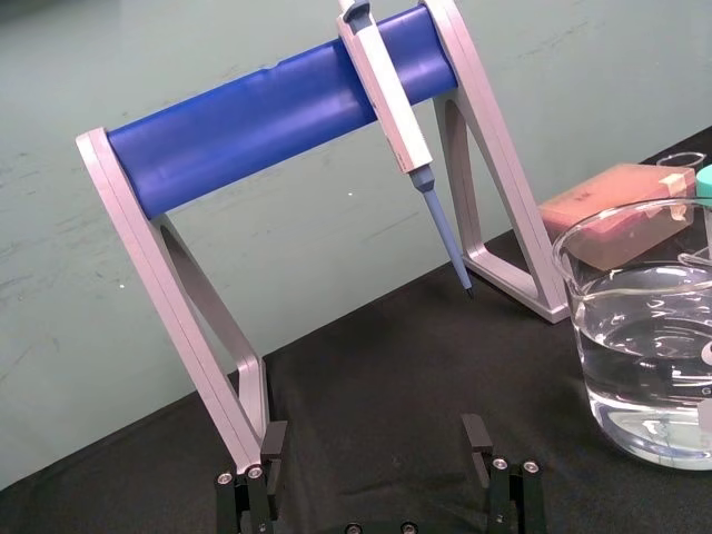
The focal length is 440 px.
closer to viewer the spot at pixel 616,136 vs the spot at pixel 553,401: spot at pixel 553,401
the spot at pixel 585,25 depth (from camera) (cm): 88
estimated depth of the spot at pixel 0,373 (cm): 75
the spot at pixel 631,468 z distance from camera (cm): 26
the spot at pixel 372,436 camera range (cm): 35
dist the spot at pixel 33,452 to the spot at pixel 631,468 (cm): 98
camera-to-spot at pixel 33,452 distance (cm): 82
